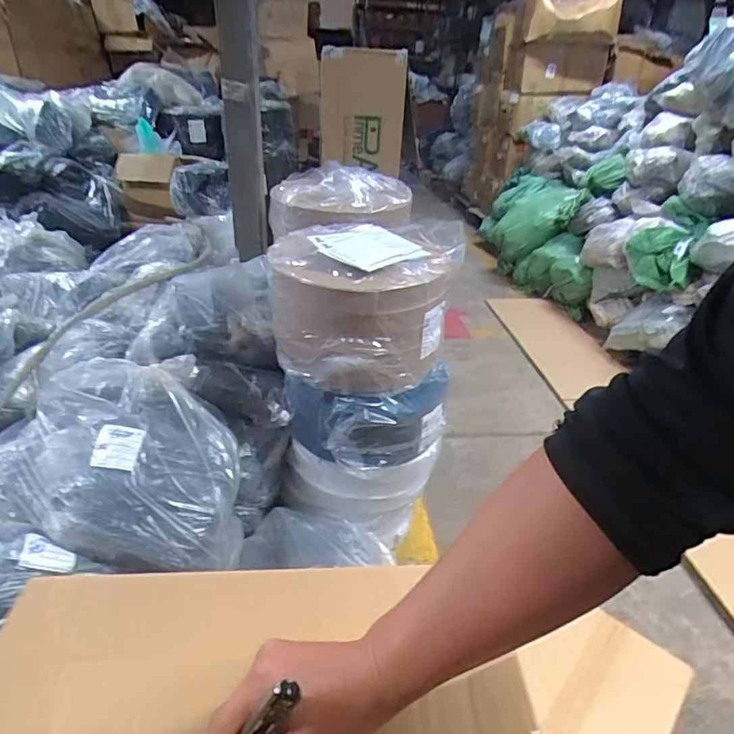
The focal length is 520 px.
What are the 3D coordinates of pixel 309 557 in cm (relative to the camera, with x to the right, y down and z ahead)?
(-10.7, 35.4, 96.9)

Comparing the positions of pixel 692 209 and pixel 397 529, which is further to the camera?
pixel 692 209

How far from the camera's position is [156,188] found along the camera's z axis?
187.4 cm

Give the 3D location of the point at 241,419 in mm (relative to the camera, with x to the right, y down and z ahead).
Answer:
(-259, 108, 1080)

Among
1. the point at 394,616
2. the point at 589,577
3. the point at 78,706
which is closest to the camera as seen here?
the point at 589,577

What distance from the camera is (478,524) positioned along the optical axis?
1.130 feet

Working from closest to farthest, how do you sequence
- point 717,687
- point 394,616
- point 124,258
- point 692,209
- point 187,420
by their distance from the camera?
point 394,616, point 187,420, point 717,687, point 124,258, point 692,209

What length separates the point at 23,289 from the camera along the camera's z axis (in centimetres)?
135.6

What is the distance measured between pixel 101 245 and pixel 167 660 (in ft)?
5.650

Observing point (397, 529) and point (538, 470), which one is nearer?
point (538, 470)

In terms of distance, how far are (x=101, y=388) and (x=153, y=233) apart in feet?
2.543

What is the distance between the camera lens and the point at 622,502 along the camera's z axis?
1.000ft

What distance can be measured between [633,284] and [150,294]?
200.0 centimetres

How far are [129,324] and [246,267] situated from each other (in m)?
0.285

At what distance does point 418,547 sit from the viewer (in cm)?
133.5

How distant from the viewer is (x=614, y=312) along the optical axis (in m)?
2.327

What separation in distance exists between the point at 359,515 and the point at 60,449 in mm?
567

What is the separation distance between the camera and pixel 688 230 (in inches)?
80.80

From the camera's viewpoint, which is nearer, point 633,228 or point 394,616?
point 394,616

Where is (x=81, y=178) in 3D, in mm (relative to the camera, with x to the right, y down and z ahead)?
(-1014, -671, 1855)

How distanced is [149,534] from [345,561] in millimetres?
362

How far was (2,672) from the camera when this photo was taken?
0.406m

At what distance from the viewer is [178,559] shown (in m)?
0.822
